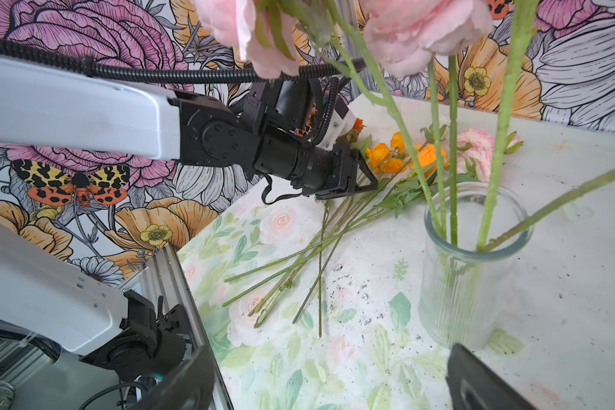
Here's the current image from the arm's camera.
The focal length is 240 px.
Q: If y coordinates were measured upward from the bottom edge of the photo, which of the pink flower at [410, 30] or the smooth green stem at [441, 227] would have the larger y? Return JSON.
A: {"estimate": "the pink flower"}
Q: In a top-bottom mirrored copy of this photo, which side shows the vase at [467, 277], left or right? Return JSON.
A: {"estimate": "right"}
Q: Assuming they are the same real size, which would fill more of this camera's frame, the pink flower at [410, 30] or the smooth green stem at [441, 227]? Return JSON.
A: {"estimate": "the pink flower"}
